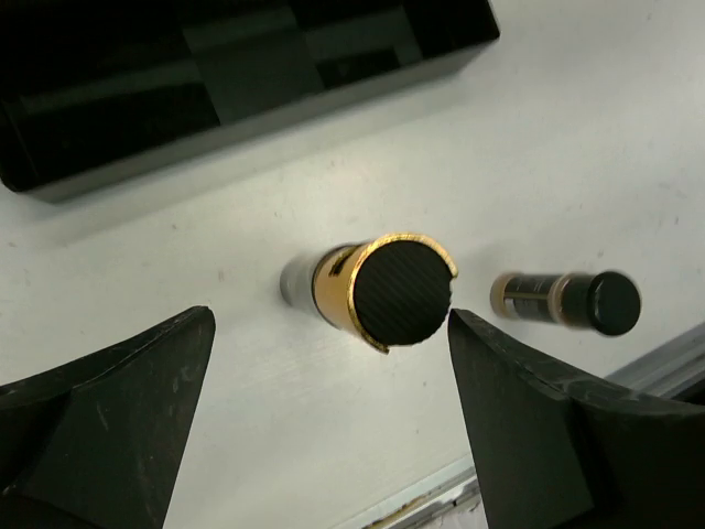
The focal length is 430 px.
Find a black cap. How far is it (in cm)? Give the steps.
Position in the image: (402, 283)
Endpoints: (403, 240), (403, 344)
Apparent size = 344 - 240 = 104 px
Real size ≈ 3.6 cm
Distance from the camera = focal length × real size / apparent size = 430 × 3.6 / 104 = 14.9 cm
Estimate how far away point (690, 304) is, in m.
0.418
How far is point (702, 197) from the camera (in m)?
0.423
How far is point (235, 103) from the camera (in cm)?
29.7
